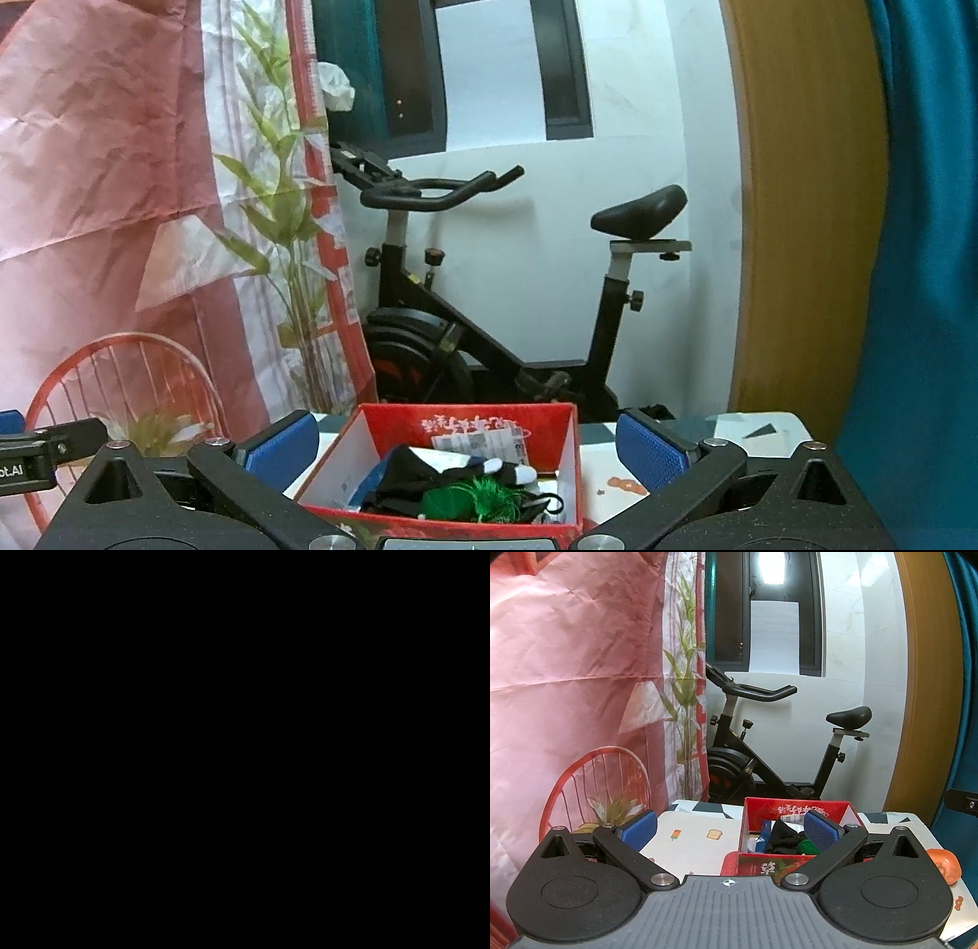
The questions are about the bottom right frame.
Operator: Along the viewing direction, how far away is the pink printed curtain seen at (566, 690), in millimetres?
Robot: approximately 304 millimetres
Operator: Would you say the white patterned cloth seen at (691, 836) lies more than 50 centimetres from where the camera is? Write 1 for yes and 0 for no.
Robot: 1
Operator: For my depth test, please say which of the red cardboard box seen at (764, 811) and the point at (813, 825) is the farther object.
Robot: the red cardboard box seen at (764, 811)
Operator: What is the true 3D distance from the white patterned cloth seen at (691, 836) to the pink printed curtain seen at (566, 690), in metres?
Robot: approximately 0.51 metres
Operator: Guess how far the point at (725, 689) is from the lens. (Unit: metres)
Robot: approximately 0.94 metres
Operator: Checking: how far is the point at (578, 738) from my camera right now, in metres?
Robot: approximately 0.35 metres
